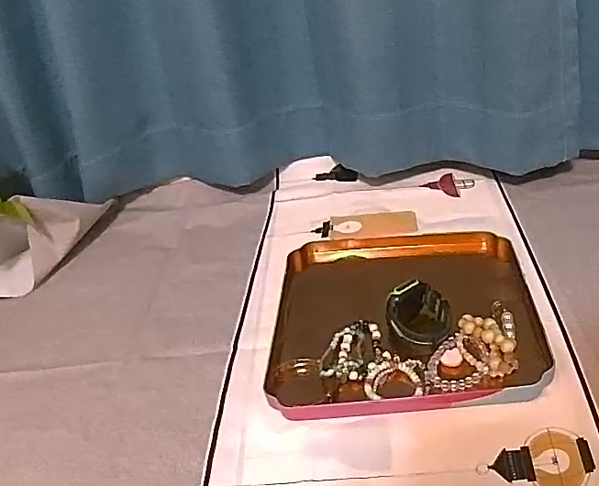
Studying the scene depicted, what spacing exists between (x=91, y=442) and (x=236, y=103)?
49.4 centimetres

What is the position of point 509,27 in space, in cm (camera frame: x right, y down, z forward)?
(24.6, -28.1, 63.5)

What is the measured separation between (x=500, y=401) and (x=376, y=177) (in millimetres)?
471

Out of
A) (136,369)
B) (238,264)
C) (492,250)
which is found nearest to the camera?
(136,369)

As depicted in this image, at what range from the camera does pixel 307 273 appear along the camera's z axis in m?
0.650

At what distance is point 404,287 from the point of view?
0.523m

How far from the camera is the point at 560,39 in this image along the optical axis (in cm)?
64.0

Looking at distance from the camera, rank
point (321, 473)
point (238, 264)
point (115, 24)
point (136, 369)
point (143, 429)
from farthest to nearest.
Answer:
1. point (115, 24)
2. point (238, 264)
3. point (136, 369)
4. point (143, 429)
5. point (321, 473)

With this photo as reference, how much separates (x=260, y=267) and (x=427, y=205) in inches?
9.34

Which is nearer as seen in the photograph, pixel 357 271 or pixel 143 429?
pixel 143 429

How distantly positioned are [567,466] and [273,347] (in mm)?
284

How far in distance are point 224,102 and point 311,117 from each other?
0.447ft

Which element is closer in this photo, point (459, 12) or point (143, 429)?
point (143, 429)

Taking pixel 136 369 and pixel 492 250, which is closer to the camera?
pixel 136 369

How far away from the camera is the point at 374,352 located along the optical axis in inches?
19.95

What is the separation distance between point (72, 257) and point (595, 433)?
73.7 centimetres

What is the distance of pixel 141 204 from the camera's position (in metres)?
0.908

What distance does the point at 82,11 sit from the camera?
0.718 m

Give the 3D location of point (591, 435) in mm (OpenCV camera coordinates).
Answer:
(230, 145, 383)

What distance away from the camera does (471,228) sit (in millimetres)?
674

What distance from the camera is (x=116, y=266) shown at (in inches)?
29.85

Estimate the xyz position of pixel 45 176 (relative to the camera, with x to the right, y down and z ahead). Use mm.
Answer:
(-402, -121, 833)

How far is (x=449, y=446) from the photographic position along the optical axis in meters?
0.406
